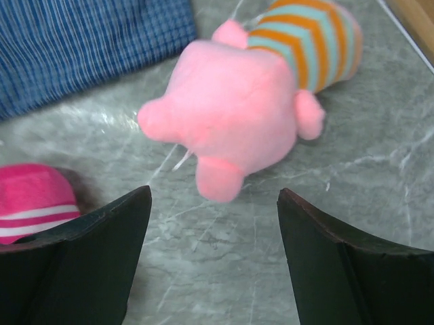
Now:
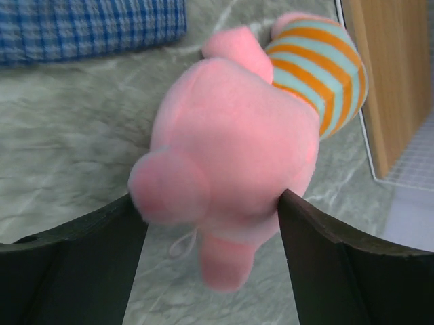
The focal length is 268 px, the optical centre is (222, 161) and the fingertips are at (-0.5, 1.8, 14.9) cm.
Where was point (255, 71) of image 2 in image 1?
[232, 44]
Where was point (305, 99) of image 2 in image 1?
[269, 50]
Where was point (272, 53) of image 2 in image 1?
[254, 28]
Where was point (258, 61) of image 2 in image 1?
[235, 37]
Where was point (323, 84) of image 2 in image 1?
[286, 35]
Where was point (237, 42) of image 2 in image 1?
[220, 30]
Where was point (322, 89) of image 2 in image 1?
[286, 38]
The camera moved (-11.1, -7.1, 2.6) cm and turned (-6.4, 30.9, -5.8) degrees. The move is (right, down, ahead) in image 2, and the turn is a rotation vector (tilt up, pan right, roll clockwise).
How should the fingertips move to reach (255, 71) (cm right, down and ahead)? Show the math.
In image 1: (232, 44)
Lens distortion: small
With the camera's turn undone = (232, 44) rotated by (6.4, -30.9, 5.8) degrees = (88, -19)
Shift in x = 88 - 255 = -167 px
Pixels from centre = 88 - 222 = -134 px
Depth = (focal length * move right - pixels from centre * move ahead) / shift = (268 * (-11.1) - (-134) * 2.6) / (-167) = (-2974.8 - (-348.4)) / (-167) = -2626.4 / (-167) = 15.7 cm
Right of the camera = (x - centre x) * depth / focal length = (255 - 222) * 15.7 / 268 = 1.9 cm
Down from the camera = (y - centre y) * depth / focal length = (71 - 161) * 15.7 / 268 = -5.3 cm
Offset = (right, down, depth) - fingertips = (1.9, -5.3, 15.7) - (-0.5, 1.8, 14.9) = (2.4, -7.1, 0.8) cm
Would the fingertips close on that exact spot? no
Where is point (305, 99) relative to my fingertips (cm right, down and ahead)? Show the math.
In image 1: (269, 50)
Lens distortion: small
With the camera's turn undone = (269, 50) rotated by (6.4, -30.9, 5.8) degrees = (132, 5)
Shift in x = 132 - 305 = -173 px
Pixels from centre = 132 - 222 = -90 px
Depth = (focal length * move right - pixels from centre * move ahead) / shift = (268 * (-11.1) - (-90) * 2.6) / (-173) = (-2974.8 - (-234)) / (-173) = -2740.8 / (-173) = 15.8 cm
Right of the camera = (x - centre x) * depth / focal length = (305 - 222) * 15.8 / 268 = 4.9 cm
Down from the camera = (y - centre y) * depth / focal length = (99 - 161) * 15.8 / 268 = -3.7 cm
Offset = (right, down, depth) - fingertips = (4.9, -3.7, 15.8) - (-0.5, 1.8, 14.9) = (5.4, -5.5, 0.9) cm
Would the fingertips close on that exact spot? no
